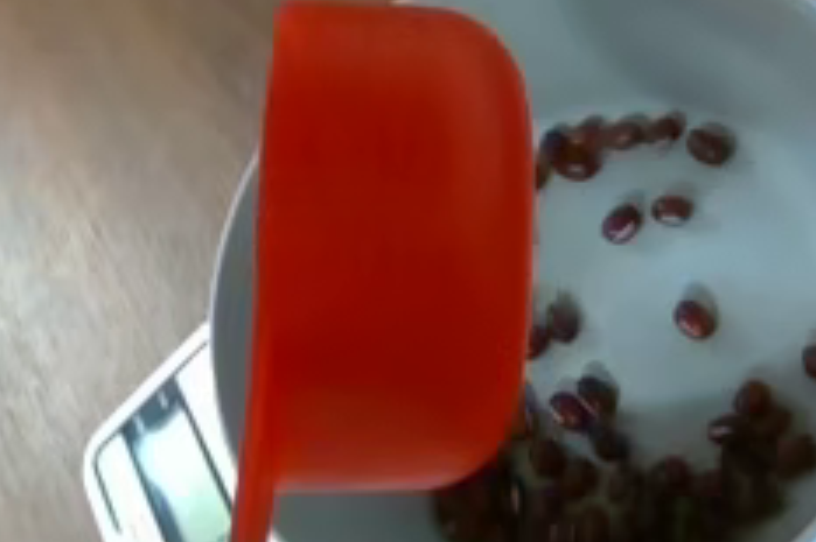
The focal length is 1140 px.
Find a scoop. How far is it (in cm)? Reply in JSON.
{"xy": [393, 148], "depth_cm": 10.3}
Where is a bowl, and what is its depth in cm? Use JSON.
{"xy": [642, 22], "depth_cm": 20.3}
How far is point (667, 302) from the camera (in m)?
0.210
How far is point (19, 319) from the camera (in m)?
0.374
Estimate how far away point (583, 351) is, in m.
0.216
